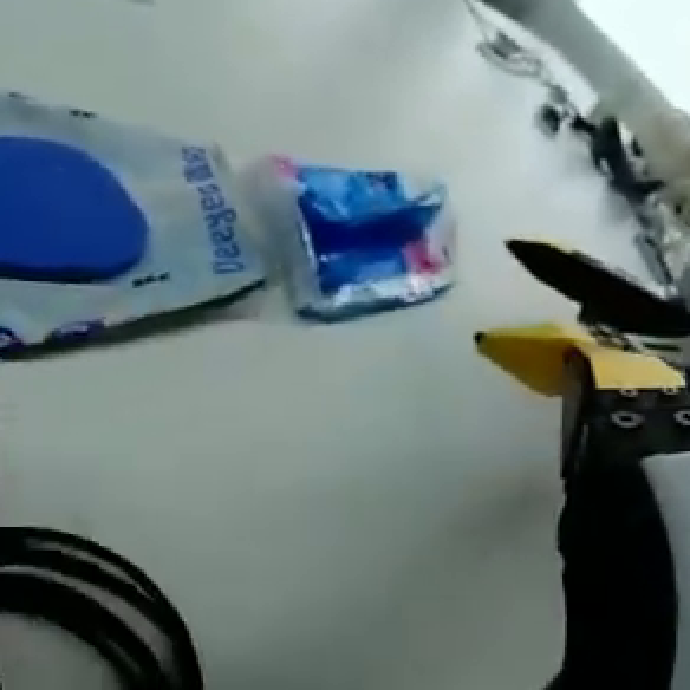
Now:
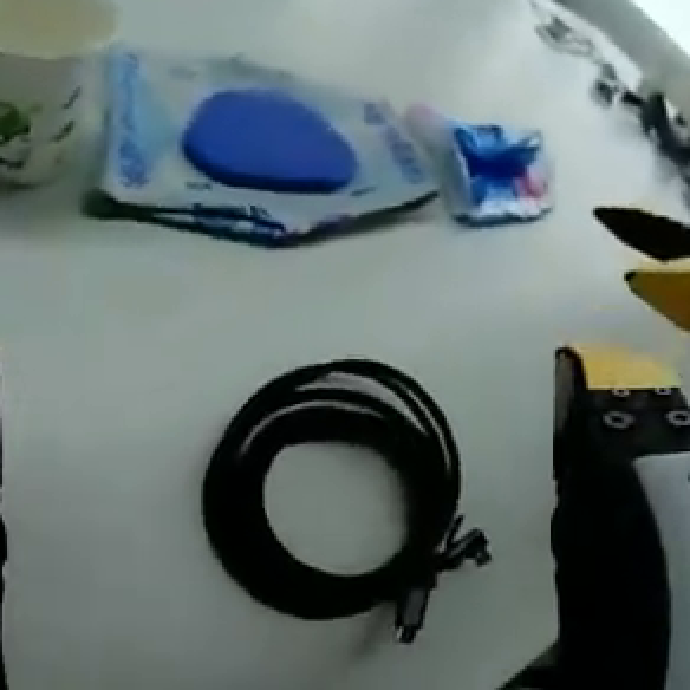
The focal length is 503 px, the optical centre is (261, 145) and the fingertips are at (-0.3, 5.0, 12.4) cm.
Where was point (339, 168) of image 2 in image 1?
[119, 248]
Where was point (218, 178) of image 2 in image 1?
out of view
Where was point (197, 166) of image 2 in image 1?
out of view
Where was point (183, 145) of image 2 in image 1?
out of view
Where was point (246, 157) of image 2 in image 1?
out of view
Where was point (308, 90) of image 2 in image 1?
[107, 135]
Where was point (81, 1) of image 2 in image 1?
out of view
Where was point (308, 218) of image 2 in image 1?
[45, 324]
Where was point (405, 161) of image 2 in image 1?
[220, 238]
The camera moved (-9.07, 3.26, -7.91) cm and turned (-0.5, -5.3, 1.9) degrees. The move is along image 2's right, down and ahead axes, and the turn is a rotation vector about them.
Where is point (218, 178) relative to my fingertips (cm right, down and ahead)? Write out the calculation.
Match in image 1: out of view, so can't triangulate
Depth ≈ 26.3 cm
Right of the camera = (x − centre x) × depth ÷ focal length = (218 − 261) × 26.3 ÷ 503 = -2.2 cm
Down from the camera = (y − centre y) × depth ÷ focal length = (178 − 145) × 26.3 ÷ 503 = 1.7 cm
From the fingertips = (right, down, depth) − fingertips = (-2.2, 1.7, 26.3) − (-0.3, 5.0, 12.4) = (-1.9, -3.3, 13.9) cm
Between the fingers? no
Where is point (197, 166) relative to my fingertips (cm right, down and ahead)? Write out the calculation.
Match in image 1: out of view, so can't triangulate
Depth ≈ 26.3 cm
Right of the camera = (x − centre x) × depth ÷ focal length = (197 − 261) × 26.3 ÷ 503 = -3.3 cm
Down from the camera = (y − centre y) × depth ÷ focal length = (166 − 145) × 26.3 ÷ 503 = 1.1 cm
From the fingertips = (right, down, depth) − fingertips = (-3.3, 1.1, 26.3) − (-0.3, 5.0, 12.4) = (-3.0, -3.9, 13.9) cm
Between the fingers? no
